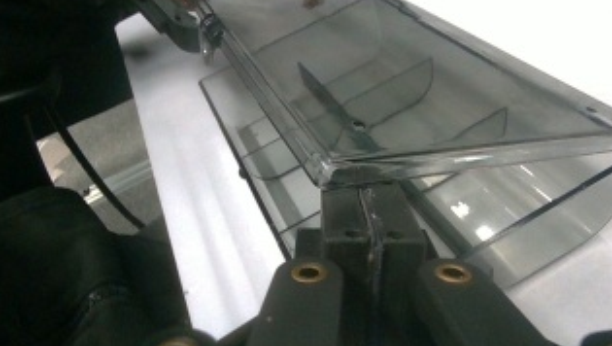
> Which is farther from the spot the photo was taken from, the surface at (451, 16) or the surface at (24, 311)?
the surface at (451, 16)
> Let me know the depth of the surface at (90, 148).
154.4 cm
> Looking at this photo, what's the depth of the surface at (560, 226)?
14.5 cm
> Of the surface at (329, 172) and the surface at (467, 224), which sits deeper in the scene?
the surface at (467, 224)
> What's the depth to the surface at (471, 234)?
18.3 cm
